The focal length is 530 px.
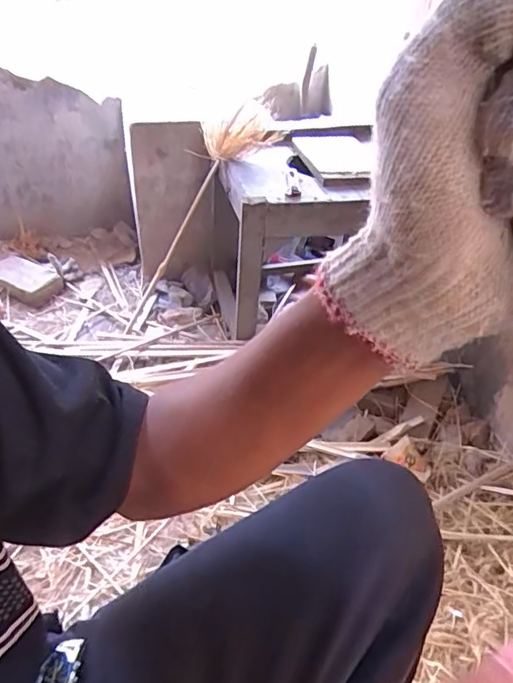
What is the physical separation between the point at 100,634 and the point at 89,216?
5.738 feet

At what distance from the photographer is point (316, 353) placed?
0.233 metres

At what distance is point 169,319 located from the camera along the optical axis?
1.483 metres

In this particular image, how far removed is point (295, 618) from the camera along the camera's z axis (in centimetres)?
35.5

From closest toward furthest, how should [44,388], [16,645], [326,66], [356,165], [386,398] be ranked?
[44,388]
[16,645]
[386,398]
[356,165]
[326,66]

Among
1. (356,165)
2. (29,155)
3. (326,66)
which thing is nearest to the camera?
(356,165)

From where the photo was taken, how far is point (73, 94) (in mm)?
1757

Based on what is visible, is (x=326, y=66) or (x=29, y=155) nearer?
(x=29, y=155)

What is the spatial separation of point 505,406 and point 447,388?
16.9cm

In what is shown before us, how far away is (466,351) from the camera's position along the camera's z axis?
118.1 centimetres

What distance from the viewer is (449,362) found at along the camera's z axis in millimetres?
1241

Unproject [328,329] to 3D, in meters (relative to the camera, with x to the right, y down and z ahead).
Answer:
(0.030, -0.005, 0.222)

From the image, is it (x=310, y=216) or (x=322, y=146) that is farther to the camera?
(x=322, y=146)

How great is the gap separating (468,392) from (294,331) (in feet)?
3.693

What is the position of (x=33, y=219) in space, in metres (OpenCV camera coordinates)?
(-0.795, -0.437, 1.909)

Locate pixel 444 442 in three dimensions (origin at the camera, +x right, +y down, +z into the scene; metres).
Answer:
(0.399, 0.214, 1.134)

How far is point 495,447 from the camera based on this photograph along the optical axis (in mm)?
1129

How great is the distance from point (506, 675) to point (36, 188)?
2.006 m

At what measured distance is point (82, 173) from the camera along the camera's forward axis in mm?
1899

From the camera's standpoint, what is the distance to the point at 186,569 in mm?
410

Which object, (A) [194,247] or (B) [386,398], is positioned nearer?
(B) [386,398]

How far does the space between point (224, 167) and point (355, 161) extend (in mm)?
340
